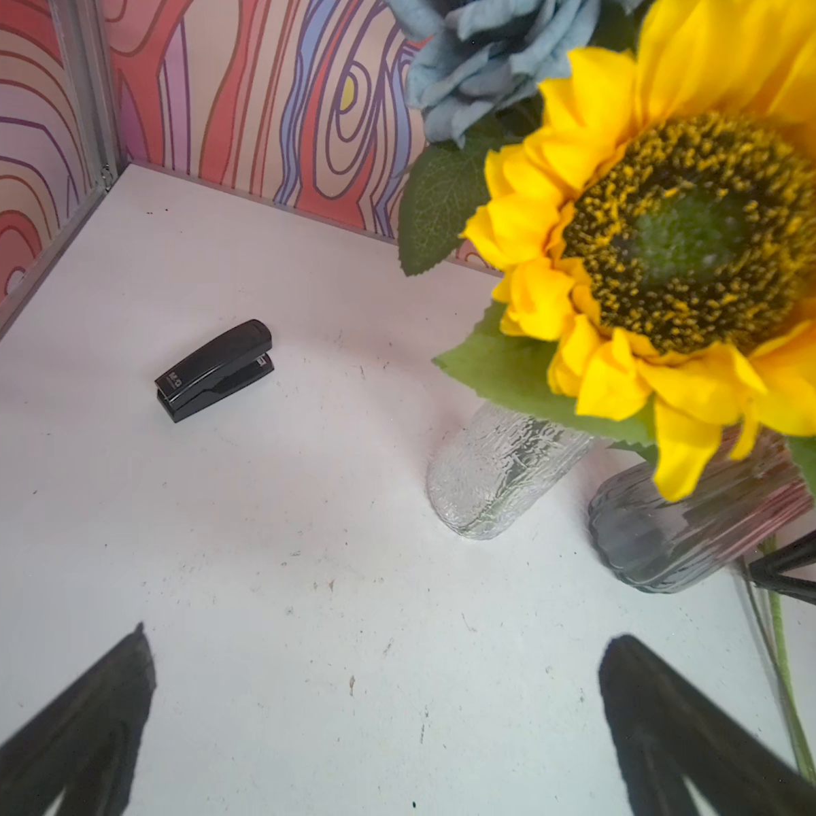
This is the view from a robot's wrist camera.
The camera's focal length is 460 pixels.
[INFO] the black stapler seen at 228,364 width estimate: 5 centimetres
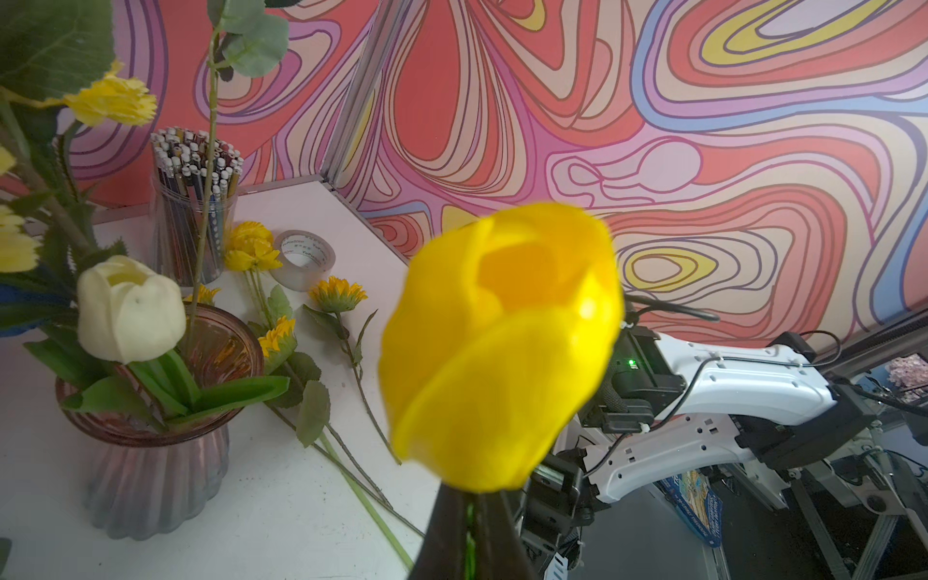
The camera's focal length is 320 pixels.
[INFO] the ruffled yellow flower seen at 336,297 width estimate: 7 centimetres
